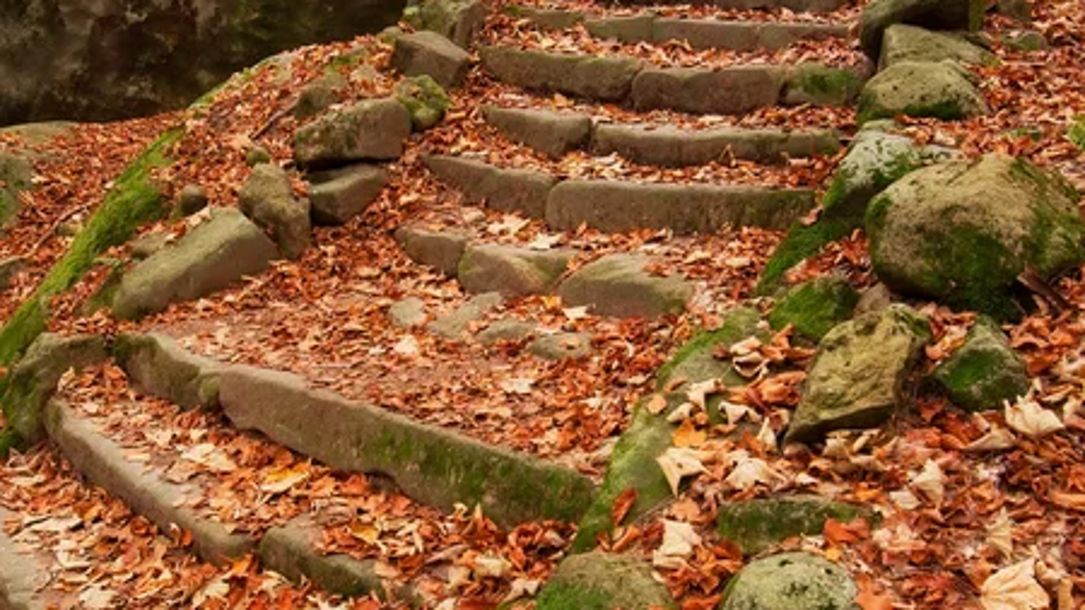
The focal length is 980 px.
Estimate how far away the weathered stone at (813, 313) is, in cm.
402.3
